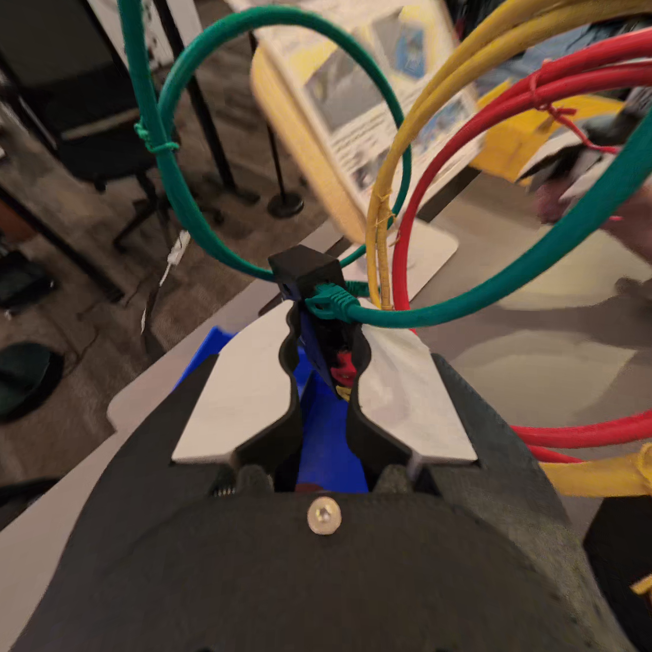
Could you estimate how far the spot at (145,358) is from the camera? 1.310 m
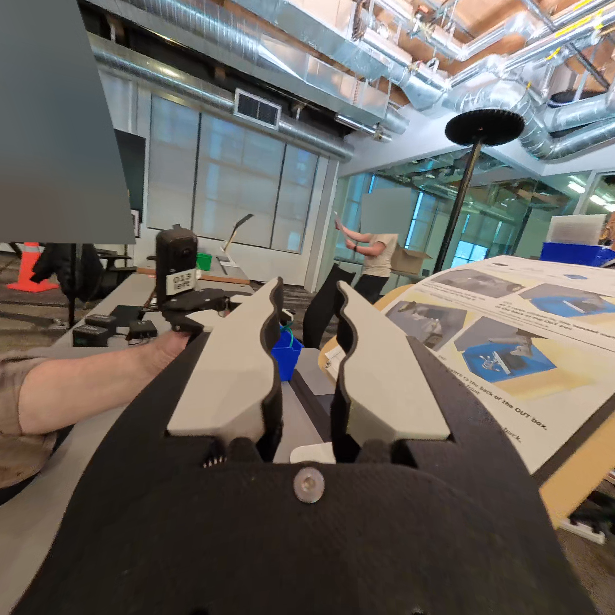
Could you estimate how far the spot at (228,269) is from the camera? 2.303 m
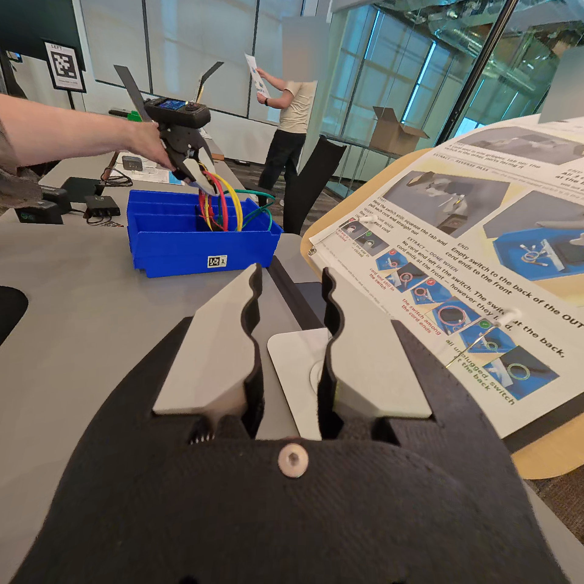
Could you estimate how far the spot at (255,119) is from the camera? 4.593 m
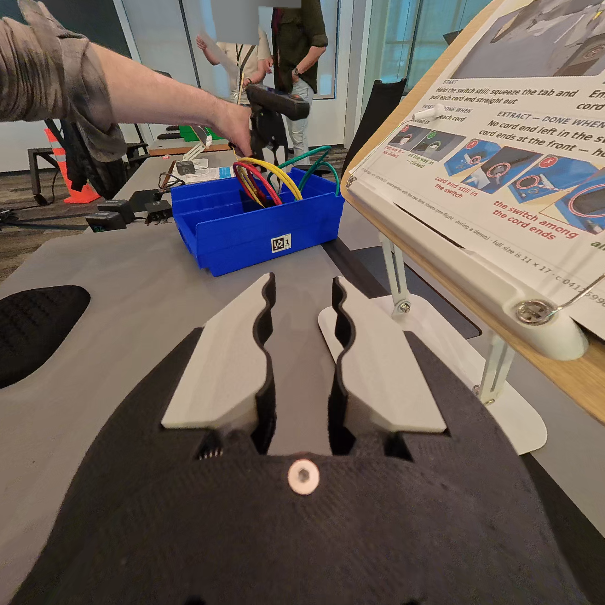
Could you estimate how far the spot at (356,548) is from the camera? 0.041 m
